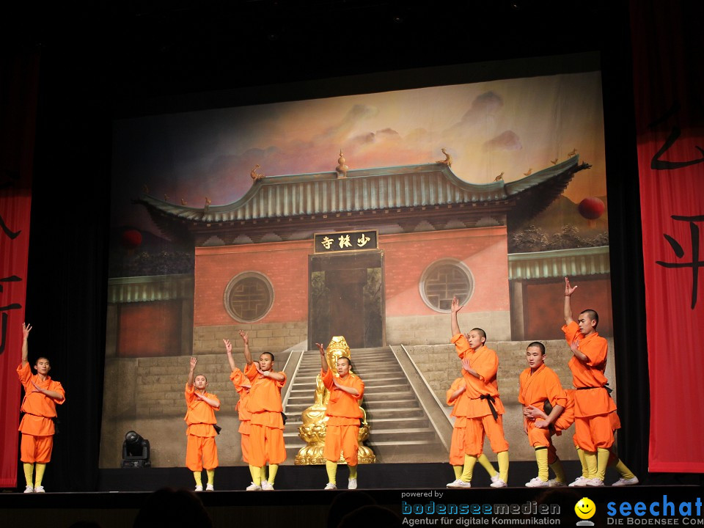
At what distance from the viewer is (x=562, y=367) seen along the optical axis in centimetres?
745

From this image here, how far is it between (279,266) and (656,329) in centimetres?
380

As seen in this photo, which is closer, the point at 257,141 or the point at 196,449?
the point at 196,449

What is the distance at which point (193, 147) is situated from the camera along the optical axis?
8.72m

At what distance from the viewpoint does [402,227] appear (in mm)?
8166

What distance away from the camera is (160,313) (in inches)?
333

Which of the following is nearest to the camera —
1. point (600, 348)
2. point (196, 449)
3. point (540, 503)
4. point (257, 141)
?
point (540, 503)

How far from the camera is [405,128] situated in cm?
825

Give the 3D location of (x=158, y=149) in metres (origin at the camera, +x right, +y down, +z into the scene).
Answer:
(-2.13, -1.27, 8.77)

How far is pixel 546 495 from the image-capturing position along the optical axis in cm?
234

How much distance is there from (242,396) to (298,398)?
84 cm

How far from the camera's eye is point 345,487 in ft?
23.8

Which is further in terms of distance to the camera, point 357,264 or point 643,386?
point 357,264

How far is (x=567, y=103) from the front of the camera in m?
7.77

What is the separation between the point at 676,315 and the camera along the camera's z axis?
6.33 metres

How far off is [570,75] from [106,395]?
5754 millimetres

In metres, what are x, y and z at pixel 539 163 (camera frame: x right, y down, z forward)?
(1.83, -0.98, 7.80)

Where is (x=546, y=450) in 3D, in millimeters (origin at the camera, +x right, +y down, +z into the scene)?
(1530, 1467, 6264)

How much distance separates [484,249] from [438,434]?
1.86 m

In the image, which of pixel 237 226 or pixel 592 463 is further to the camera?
pixel 237 226

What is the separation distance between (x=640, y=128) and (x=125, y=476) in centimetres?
590

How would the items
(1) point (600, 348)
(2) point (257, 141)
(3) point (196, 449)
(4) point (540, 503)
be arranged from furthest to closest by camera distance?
(2) point (257, 141)
(3) point (196, 449)
(1) point (600, 348)
(4) point (540, 503)

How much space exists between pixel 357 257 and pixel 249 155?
166cm
